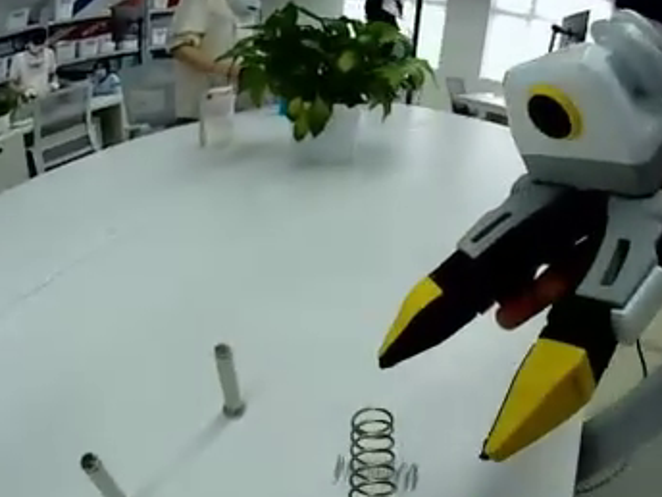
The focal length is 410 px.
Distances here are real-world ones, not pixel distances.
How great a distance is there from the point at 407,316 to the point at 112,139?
3.321m

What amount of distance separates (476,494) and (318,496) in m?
0.100

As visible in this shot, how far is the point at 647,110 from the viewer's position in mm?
127

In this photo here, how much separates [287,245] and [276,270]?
0.196 ft

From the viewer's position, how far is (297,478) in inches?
8.65

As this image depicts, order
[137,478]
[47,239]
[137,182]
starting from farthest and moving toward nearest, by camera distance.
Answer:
[137,182] → [47,239] → [137,478]

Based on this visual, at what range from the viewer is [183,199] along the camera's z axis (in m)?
0.635

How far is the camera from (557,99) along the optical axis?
143 millimetres

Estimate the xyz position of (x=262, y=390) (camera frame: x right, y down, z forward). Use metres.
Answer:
(-0.053, 0.103, 0.287)

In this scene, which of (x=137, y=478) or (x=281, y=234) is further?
(x=281, y=234)

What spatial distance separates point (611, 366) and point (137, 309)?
1.820 metres

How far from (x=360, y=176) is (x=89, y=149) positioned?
8.925 feet

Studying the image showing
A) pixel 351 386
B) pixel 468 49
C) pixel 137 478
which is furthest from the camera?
pixel 468 49

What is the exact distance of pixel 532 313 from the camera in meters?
0.195

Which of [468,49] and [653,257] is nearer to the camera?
[653,257]

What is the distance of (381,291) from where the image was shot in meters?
0.410

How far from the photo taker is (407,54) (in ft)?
2.315

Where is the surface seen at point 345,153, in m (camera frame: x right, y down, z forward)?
(0.026, -0.196, 0.817)

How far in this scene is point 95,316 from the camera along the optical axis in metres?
0.359

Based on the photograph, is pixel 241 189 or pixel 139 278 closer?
pixel 139 278

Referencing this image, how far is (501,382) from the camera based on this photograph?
0.297 metres

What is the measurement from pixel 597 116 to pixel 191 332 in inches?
13.33

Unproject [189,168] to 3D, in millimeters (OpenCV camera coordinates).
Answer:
(-292, -172, 797)
